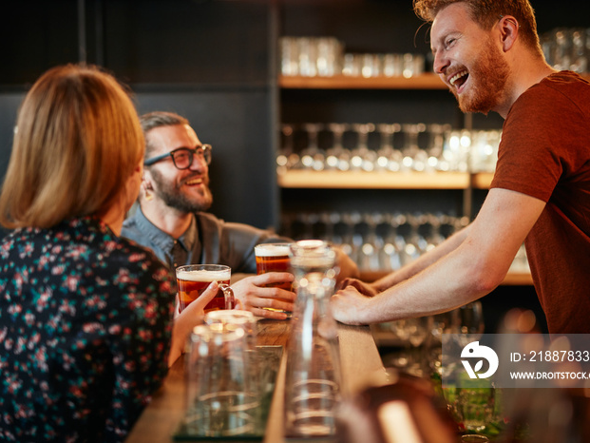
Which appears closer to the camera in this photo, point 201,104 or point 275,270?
point 275,270

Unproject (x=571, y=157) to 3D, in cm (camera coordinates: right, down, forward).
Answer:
(59, -14, 127)

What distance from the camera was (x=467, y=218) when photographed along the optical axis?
3.20 metres

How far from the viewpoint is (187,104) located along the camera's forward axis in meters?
3.47

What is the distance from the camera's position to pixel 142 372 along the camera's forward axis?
0.90 m

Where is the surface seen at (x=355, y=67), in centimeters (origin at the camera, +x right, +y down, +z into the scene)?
(33, -83, 319)

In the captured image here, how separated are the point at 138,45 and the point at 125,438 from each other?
3.17 m

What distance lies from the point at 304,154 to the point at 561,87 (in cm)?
199

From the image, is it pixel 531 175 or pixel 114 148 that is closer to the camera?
pixel 114 148

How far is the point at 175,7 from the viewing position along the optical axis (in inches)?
142

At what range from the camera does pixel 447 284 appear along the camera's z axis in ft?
4.07

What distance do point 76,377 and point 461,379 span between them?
703 mm

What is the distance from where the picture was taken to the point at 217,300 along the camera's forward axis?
3.94ft

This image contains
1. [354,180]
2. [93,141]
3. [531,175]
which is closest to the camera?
[93,141]

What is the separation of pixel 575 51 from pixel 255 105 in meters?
1.74

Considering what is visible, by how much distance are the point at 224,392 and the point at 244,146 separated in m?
2.80

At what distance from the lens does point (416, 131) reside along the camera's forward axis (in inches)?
127

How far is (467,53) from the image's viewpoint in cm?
151

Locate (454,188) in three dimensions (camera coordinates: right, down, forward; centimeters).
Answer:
(91, -19, 339)

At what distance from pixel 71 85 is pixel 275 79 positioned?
2.19 m

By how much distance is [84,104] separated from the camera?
961mm

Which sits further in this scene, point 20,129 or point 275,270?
point 275,270

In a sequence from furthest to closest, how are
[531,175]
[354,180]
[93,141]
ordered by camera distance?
1. [354,180]
2. [531,175]
3. [93,141]
